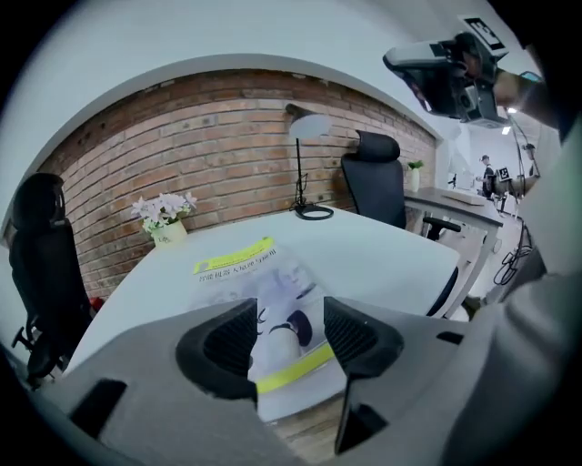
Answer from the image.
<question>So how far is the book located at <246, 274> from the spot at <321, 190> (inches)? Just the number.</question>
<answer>24.7</answer>
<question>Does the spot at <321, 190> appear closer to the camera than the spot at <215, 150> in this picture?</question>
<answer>no</answer>
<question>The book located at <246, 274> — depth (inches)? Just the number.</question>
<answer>8.8</answer>
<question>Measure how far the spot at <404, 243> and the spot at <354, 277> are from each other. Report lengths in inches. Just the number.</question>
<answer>7.2</answer>
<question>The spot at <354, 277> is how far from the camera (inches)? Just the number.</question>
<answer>8.2</answer>
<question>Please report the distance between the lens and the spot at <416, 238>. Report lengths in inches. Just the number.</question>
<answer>11.0</answer>
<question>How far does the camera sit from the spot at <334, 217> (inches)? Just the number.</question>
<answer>19.6</answer>
